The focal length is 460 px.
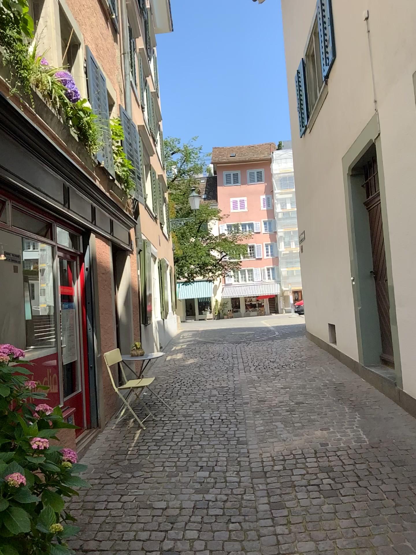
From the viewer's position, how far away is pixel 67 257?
14.5ft

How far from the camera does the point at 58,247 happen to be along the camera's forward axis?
4.21 meters

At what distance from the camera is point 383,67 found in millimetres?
4648

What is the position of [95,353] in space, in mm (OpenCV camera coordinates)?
(-1225, 836, 4992)

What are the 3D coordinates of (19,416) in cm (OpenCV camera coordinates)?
(-82, 61, 201)

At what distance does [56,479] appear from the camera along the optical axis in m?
2.09

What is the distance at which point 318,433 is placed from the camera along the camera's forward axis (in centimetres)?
433

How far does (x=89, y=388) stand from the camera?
15.8 ft

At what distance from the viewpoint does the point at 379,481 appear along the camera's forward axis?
3.27 metres

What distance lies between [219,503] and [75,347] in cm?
220

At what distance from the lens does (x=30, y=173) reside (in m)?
3.44

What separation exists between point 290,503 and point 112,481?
1366 millimetres

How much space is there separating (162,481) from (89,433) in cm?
134

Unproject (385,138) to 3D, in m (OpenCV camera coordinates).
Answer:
(1.83, -1.42, 4.79)

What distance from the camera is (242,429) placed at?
15.2 ft

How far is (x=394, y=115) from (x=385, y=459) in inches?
125

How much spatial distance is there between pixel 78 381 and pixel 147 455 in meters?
1.14
